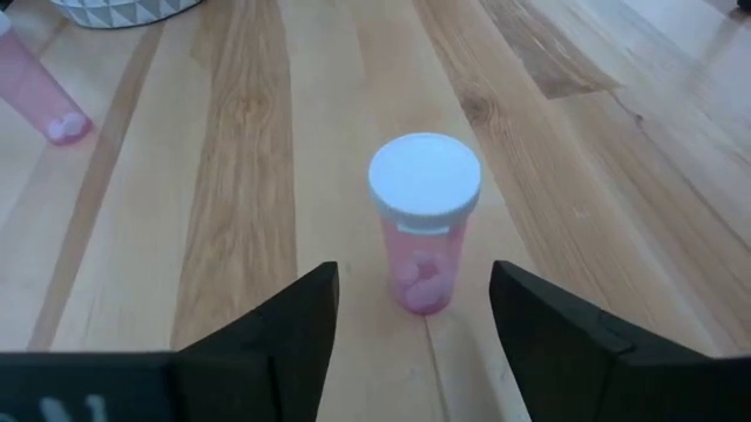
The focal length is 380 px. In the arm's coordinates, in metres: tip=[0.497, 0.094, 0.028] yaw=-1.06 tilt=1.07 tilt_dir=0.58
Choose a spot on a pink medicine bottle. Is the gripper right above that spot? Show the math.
Pink medicine bottle: pixel (423, 223)
Going straight down, the gripper lands at: (416, 276)
Error right in the image: about 0.002 m
Error up in the image: about -0.002 m
Image right, in the arm's axes = (cos(yaw), sin(yaw)) = (cos(-1.06), sin(-1.06)) = (0.489, -0.872)
Image up, in the arm's axes = (-sin(yaw), cos(yaw)) = (0.872, 0.489)
Move = error right * image right + error up * image up = 0.002 * (0.489, -0.872) + (-0.002) * (0.872, 0.489) = (-0.001, -0.003) m
Target = tip + move = (0.497, 0.094) + (-0.001, -0.003) = (0.496, 0.091) m
Distance to move = sqrt((-0.001)^2 + (-0.003)^2) = 0.003 m
Lined up (within 0.02 m)? 0.003 < 0.02, so yes
